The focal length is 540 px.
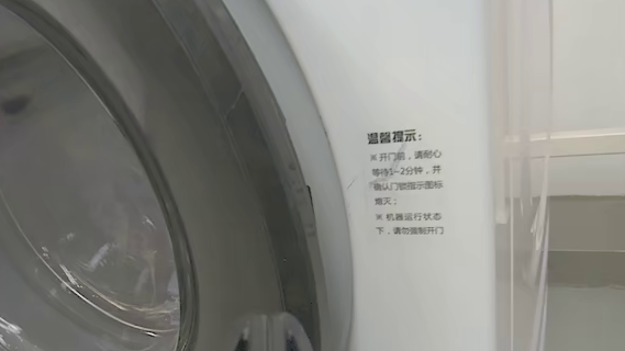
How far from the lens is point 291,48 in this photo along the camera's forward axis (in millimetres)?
209

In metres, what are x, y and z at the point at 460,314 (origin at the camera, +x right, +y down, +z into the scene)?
(0.059, 0.055, 0.217)

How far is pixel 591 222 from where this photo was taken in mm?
943

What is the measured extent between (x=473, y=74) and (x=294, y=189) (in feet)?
0.23

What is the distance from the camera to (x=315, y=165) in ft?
0.69

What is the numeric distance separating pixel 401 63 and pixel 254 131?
0.06m

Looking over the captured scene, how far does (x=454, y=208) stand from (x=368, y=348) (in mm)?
80

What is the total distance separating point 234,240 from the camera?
19.7 centimetres

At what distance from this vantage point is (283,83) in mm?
202

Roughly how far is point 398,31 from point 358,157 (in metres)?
0.05

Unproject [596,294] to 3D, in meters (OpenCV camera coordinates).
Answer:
(0.474, 0.202, 0.939)

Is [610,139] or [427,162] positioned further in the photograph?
[610,139]

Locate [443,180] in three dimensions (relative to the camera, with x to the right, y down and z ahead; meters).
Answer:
(0.046, 0.002, 0.202)

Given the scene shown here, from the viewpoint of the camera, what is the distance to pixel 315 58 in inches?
8.07

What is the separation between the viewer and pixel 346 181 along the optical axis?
217mm

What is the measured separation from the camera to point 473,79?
18.7 cm

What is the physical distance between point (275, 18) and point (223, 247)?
0.286 feet

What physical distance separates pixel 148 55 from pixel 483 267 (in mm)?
143

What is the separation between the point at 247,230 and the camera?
0.20 metres
